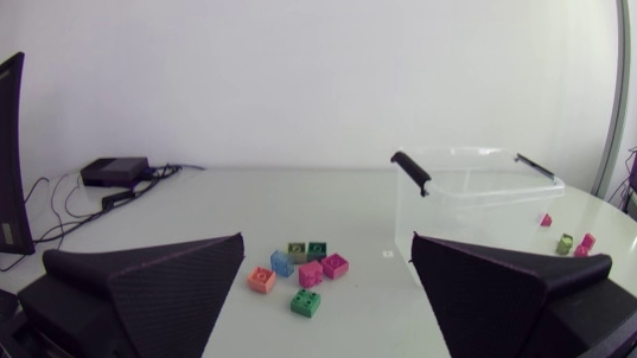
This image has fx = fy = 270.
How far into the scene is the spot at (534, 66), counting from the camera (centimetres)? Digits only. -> 66
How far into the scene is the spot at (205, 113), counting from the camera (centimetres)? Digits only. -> 73
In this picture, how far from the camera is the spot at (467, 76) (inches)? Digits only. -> 27
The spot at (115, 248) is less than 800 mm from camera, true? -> Yes
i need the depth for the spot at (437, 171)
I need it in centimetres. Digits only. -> 46
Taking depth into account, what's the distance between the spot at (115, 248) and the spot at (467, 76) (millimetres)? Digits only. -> 1018
